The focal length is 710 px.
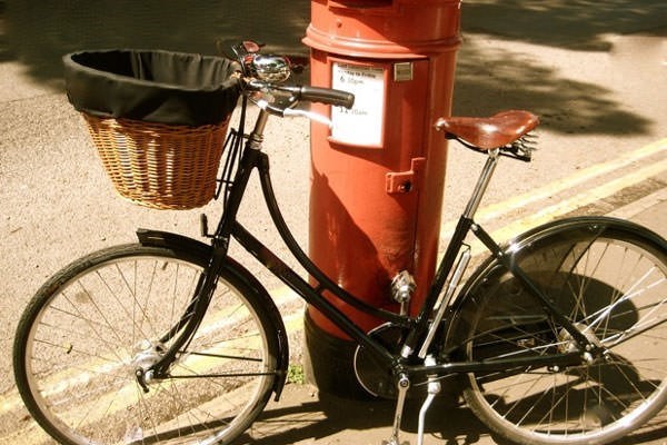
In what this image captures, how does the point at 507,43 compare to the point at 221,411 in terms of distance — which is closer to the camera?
the point at 221,411

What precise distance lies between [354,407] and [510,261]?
3.13ft

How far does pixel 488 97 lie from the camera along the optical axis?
6.71 m

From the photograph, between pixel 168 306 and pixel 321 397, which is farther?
pixel 168 306

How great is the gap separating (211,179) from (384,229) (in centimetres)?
70

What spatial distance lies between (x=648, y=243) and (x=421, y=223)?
0.77 meters

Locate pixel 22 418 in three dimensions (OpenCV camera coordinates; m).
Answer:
(-1.20, 0.76, 2.74)

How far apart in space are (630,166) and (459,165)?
51.0 inches

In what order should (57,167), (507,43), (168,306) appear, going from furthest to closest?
(507,43), (57,167), (168,306)

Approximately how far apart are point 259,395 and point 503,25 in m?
8.24

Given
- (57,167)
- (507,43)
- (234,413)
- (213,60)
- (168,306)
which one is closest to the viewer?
(213,60)

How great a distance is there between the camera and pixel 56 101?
599 centimetres

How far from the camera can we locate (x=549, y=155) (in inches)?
218

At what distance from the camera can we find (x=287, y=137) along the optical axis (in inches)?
219

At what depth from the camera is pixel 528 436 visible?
2.67 m

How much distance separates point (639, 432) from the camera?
2773 mm

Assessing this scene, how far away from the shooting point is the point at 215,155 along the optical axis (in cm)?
204

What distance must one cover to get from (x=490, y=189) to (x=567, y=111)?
2.02 metres

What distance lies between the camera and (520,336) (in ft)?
8.52

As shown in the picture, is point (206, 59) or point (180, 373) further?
point (180, 373)

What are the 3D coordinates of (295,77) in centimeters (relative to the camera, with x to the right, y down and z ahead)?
(-37, -139, 682)

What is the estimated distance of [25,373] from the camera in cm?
232

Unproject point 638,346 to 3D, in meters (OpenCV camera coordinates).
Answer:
(1.37, 0.56, 3.20)
